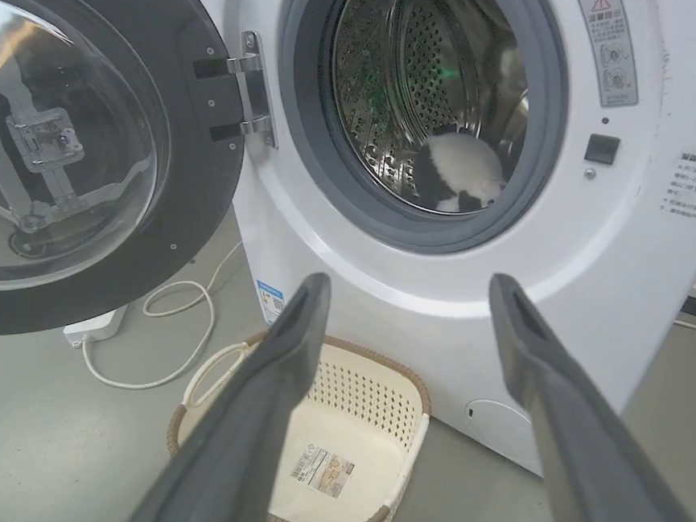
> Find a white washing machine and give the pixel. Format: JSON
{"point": [611, 242]}
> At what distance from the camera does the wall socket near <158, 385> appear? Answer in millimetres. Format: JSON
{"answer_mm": null}
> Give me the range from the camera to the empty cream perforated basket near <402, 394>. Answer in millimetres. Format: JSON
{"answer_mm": 553}
